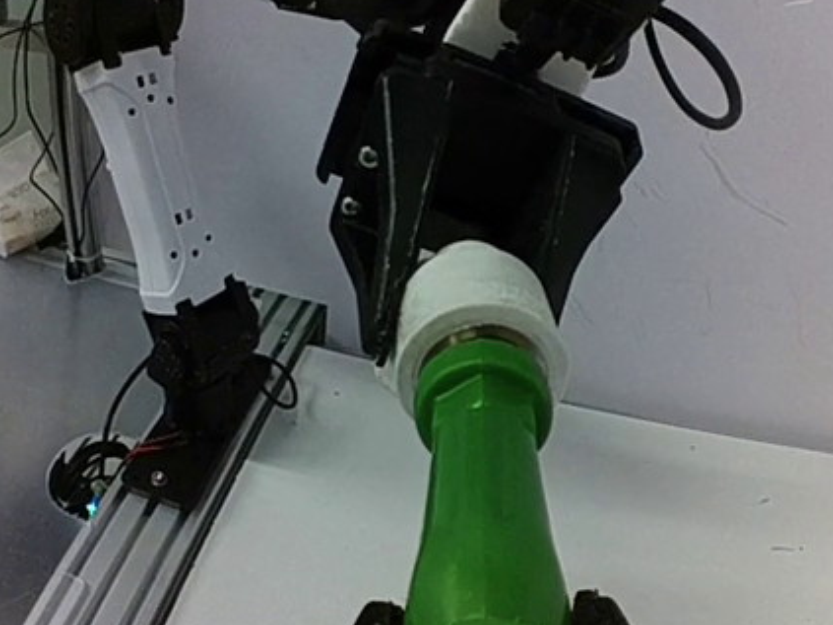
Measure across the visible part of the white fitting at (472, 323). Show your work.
Physical size: about 3.2 cm
Endpoints: (398, 331), (551, 316)
Size in the image = sqrt((551 - 398)^2 + (331 - 316)^2) = 154 px
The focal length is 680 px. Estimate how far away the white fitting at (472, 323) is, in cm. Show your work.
Depth = focal length * physical size / size in the image = 680 * 3.2 / 154 = 14.1 cm
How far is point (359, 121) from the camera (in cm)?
21.8
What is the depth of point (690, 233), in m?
0.624
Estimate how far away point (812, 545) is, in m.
0.596
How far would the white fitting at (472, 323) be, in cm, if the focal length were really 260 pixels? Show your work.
Depth = focal length * physical size / size in the image = 260 * 3.2 / 154 = 5.4 cm
